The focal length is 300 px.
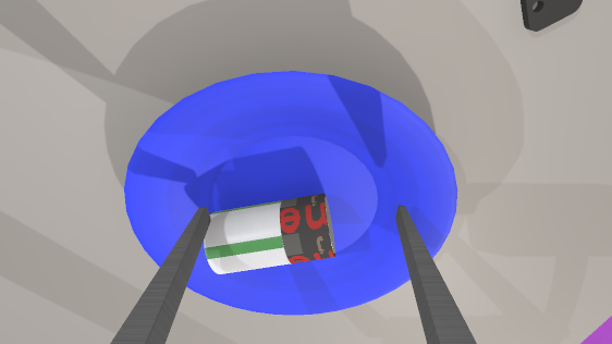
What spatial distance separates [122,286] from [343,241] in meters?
0.164

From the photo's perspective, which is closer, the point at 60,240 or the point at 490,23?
the point at 490,23

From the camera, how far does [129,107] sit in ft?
0.452

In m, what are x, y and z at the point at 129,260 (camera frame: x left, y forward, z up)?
(0.117, 0.200, -0.059)

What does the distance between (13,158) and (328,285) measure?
0.610 feet

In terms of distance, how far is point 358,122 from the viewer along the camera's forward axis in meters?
0.127

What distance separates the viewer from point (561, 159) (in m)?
0.154

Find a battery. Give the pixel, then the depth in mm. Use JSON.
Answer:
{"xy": [270, 234], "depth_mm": 140}

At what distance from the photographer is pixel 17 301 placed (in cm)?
22.5

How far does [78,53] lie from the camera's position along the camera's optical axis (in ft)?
0.408

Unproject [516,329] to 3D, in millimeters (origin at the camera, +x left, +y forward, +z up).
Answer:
(-193, 261, -144)

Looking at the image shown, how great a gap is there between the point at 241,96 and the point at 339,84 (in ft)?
0.123

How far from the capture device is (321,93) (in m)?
0.114

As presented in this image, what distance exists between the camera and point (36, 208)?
173mm

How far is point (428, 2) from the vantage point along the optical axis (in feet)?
0.371

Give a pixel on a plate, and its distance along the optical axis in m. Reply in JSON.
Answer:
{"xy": [291, 158], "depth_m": 0.149}

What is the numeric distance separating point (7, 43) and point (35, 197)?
0.280 feet

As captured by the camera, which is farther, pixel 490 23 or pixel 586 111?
pixel 586 111

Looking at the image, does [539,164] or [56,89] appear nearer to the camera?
[56,89]
